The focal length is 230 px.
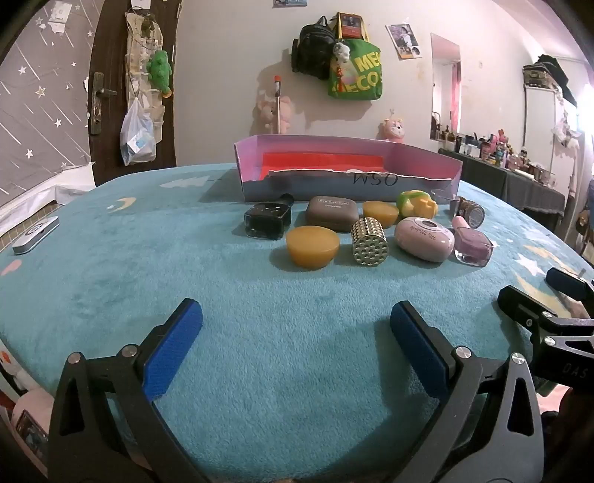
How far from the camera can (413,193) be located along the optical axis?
20.8 cm

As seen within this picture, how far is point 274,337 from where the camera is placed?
10.0 cm

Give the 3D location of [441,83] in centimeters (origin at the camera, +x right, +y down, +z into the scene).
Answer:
(105.5, -110.8, 111.3)

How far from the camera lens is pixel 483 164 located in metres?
0.92

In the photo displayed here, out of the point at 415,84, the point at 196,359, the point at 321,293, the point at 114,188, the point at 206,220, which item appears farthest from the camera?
the point at 415,84

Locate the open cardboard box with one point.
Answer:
(256, 160)

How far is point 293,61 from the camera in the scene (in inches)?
40.53

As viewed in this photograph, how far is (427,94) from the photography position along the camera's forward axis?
116.2 centimetres

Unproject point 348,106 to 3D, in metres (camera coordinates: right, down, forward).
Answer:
(0.330, -0.800, 1.220)

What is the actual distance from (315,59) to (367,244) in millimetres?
1255

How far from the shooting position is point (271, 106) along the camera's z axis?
3.746ft

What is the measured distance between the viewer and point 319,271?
0.487 ft

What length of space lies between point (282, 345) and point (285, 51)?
1.49 metres

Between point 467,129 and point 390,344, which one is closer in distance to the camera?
point 390,344

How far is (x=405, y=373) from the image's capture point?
7.9 centimetres

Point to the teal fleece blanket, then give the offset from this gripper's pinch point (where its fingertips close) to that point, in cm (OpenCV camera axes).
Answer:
[149, 260], offset (-11.2, -1.7, 2.0)

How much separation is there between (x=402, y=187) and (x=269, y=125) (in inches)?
43.79

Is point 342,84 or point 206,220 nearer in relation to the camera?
point 206,220

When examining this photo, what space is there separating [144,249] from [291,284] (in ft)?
0.43
